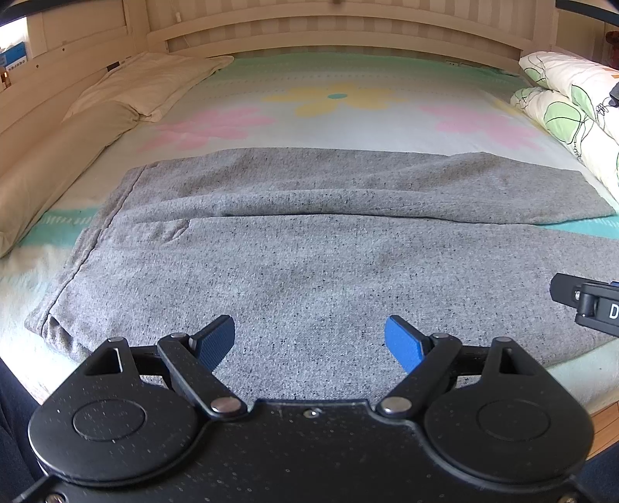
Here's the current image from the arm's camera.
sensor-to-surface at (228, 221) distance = 275 mm
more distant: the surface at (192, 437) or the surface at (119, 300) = The surface at (119, 300)
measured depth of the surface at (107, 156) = 490 mm
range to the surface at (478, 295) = 217 mm
